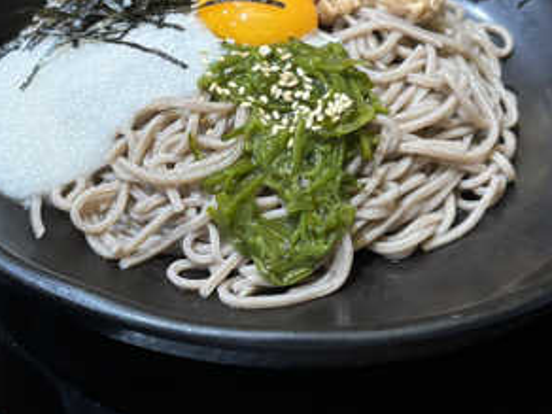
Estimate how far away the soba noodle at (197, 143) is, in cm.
35.2
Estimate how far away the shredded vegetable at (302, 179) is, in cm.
33.8
